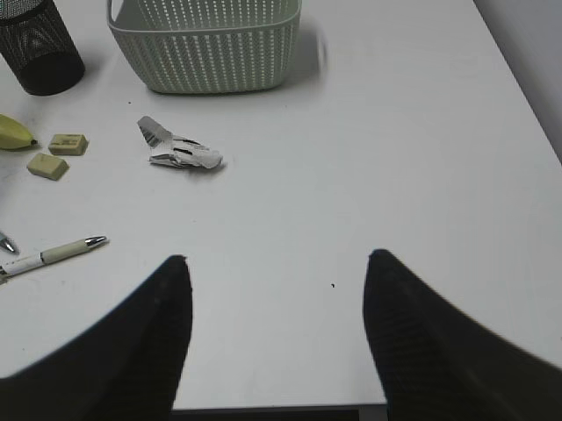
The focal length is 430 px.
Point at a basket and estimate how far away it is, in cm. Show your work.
Pixel: (184, 46)
Edges: (119, 46), (294, 46)
Size in pixels = 294 − 119 = 175 px
Actual size ≈ 18.6 cm
Depth = focal length × actual size / size in pixels = 430 × 18.6 / 175 = 45.7 cm
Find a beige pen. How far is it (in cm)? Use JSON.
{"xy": [51, 256], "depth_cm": 38.1}
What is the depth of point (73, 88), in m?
0.531
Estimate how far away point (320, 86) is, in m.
0.512
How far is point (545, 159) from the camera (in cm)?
43.0
